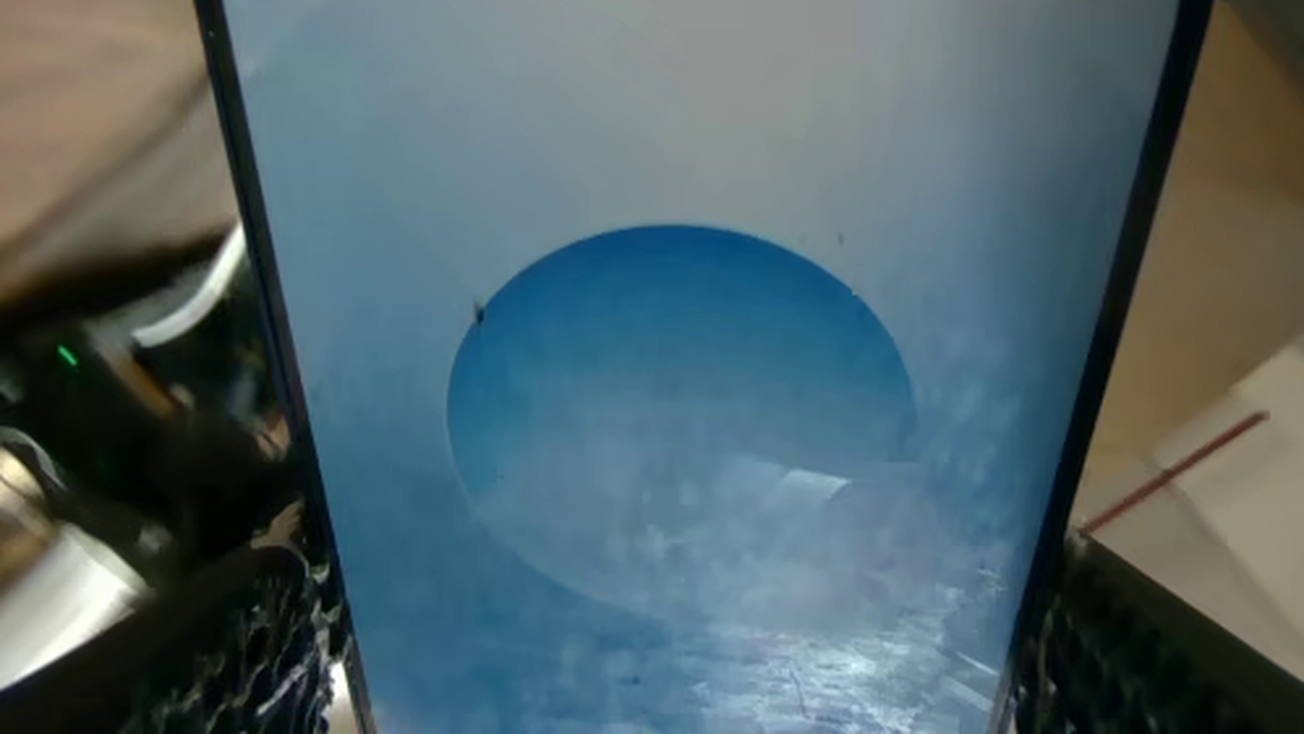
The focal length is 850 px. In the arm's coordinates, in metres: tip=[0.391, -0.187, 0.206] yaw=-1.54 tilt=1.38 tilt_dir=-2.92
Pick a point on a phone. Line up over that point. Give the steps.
Phone: at (685, 317)
Spot straight below the gripper: (683, 565)
Offset right in the image ≈ 0.022 m
Offset up in the image ≈ 0.012 m
Image right, in the arm's axes = (cos(yaw), sin(yaw)) = (cos(-1.54), sin(-1.54)) = (0.031, -1.000)
Image up, in the arm's axes = (-sin(yaw), cos(yaw)) = (1.000, 0.031)
Move = offset right × image right + offset up × image up = 0.022 × (0.031, -1.000) + 0.012 × (1.000, 0.031) = (0.013, -0.022) m
Goal = tip + move = (0.391, -0.187) + (0.013, -0.022) = (0.404, -0.209) m
Distance to move = √(0.013² + (-0.022)²) = 0.026 m
Lined up already (within 0.02 m)? 0.026 ≥ 0.02, so no
